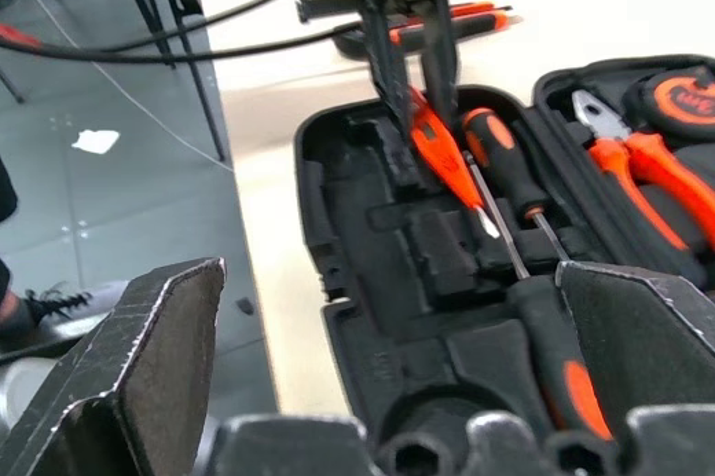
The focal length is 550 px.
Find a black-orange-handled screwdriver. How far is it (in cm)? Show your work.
Pixel: (495, 152)
Edges: (503, 195), (532, 177)
Apparent size = √((532 - 503)² + (195 - 177)²) = 34 px
Actual size ≈ 1.9 cm
Depth = focal length · actual size / apparent size = 550 · 1.9 / 34 = 30.7 cm
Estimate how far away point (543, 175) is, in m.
0.299
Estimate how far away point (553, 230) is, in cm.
28.4
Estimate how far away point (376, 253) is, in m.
0.292
